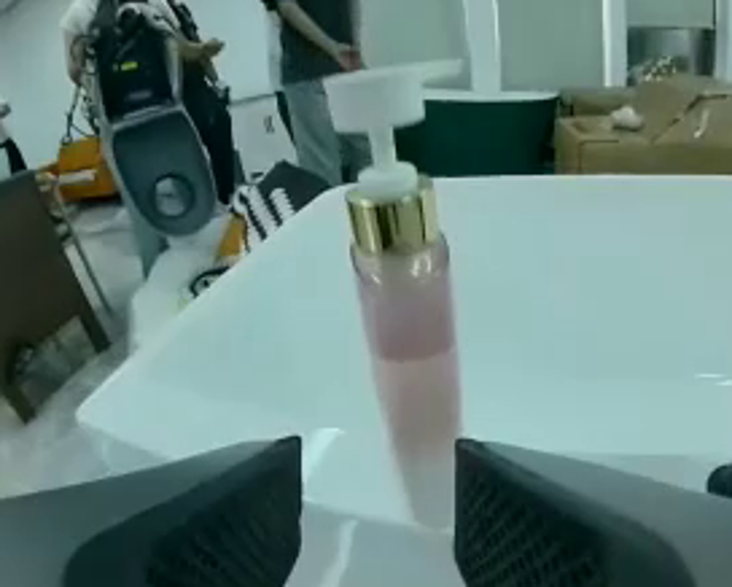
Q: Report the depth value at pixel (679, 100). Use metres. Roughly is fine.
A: 1.24 m from the camera.
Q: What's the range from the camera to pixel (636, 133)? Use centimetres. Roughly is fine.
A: Pixel (636, 133) sits about 140 cm away.
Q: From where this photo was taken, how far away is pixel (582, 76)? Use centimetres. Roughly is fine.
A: Roughly 239 cm.
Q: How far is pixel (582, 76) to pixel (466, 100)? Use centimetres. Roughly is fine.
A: Roughly 108 cm.
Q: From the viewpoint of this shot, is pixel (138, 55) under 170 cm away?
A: yep
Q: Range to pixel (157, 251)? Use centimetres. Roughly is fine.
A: Roughly 147 cm from the viewpoint.
